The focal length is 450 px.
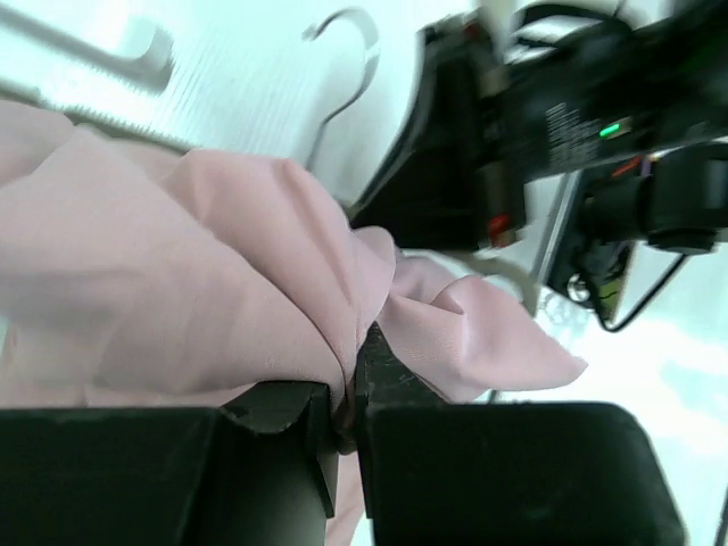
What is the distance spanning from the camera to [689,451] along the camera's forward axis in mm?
582

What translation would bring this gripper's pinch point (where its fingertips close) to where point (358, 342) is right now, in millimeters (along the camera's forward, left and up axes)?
(-24, -3, -2)

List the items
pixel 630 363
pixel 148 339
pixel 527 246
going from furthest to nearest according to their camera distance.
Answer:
pixel 630 363 → pixel 527 246 → pixel 148 339

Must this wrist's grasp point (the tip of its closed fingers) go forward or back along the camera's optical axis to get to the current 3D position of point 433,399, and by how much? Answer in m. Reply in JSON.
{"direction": "back", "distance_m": 0.070}

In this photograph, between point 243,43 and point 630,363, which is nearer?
point 243,43

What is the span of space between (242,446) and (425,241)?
219 millimetres

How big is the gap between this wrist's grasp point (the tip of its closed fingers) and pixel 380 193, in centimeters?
11.0

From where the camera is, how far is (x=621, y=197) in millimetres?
415

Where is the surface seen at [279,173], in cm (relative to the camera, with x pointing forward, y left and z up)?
(15.0, 3.0, 3.6)

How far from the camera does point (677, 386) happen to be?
0.560m

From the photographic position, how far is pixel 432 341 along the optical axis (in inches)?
6.61

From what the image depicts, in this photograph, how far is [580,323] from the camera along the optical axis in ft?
1.548

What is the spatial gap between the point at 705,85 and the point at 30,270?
239 mm

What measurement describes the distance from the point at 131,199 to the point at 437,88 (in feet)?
0.437

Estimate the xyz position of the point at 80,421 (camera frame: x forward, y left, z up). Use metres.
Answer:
(0.033, 0.021, -0.011)

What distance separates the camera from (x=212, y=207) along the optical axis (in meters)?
0.144

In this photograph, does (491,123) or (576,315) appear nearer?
(491,123)

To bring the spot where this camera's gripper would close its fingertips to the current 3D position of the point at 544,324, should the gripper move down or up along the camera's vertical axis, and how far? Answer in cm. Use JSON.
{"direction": "down", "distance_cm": 2.9}

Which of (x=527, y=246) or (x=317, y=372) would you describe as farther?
(x=527, y=246)

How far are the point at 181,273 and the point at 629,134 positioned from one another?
19.1 centimetres

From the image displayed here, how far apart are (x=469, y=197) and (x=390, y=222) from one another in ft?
0.153

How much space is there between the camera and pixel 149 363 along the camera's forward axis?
0.130 m

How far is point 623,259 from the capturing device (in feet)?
1.637

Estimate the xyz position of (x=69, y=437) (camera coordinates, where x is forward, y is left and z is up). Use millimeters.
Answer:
(32, 22, -12)

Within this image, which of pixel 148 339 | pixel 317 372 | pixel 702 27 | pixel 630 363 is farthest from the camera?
pixel 630 363

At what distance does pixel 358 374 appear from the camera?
0.315ft

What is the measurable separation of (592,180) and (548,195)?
63mm
